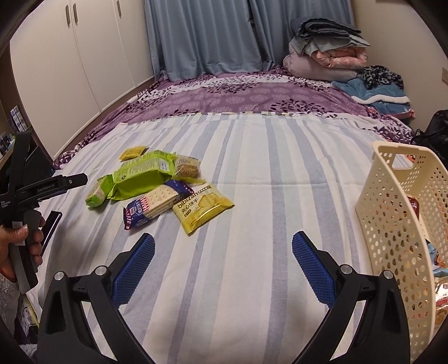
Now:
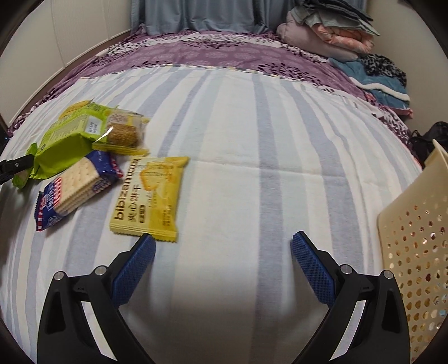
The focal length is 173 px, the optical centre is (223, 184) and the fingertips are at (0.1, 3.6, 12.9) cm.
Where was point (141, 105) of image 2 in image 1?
[191, 152]
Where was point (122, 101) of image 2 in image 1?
[174, 148]
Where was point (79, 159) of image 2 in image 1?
[156, 186]
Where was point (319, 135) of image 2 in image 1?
[310, 159]
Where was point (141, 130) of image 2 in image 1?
[199, 168]
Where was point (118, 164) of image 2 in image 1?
[188, 188]
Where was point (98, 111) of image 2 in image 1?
[164, 156]
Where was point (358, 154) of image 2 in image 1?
[341, 165]
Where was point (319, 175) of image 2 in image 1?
[308, 184]
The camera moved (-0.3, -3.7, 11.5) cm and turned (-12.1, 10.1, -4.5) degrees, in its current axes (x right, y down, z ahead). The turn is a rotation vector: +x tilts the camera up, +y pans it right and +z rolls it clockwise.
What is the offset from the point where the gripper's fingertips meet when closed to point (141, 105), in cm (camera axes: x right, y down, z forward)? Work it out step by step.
In image 1: (191, 152)
Lens distortion: too large to triangulate
Depth by eye ≈ 21.1 cm
Right of the camera ≈ -11.8 cm
Down from the camera ≈ -11.5 cm
From the fingertips = (right, down, depth) - fingertips = (-11.8, -11.5, 21.1) - (0.1, 3.6, 12.9) = (-11.9, -15.1, 8.2) cm
If I closed now, would that point be between the fingertips? no
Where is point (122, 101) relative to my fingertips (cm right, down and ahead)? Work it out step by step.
In image 1: (174, 148)
Lens distortion: too large to triangulate
Depth by eye ≈ 22.6 cm
Right of the camera ≈ -16.7 cm
Down from the camera ≈ -13.8 cm
From the fingertips = (right, down, depth) - fingertips = (-16.7, -13.8, 22.6) - (0.1, 3.6, 12.9) = (-16.8, -17.4, 9.7) cm
If I closed now, would that point be between the fingertips? no
